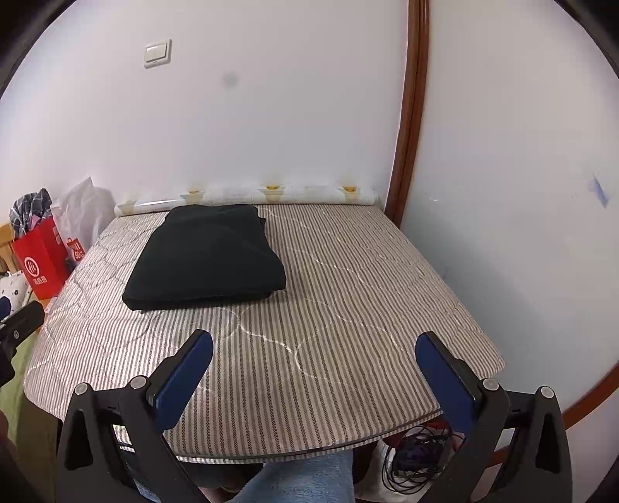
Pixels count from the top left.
> How far is pixel (x=212, y=142) from me, looking through this camera?
A) 329 millimetres
B) 637 millimetres
B)
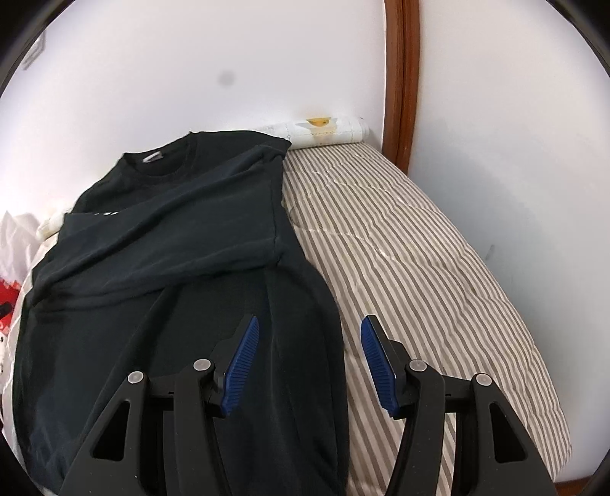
> How far is pixel (x=410, y=247) from me, looking through this camera?
A) 666 millimetres
B) 253 millimetres
C) 410 millimetres
B)
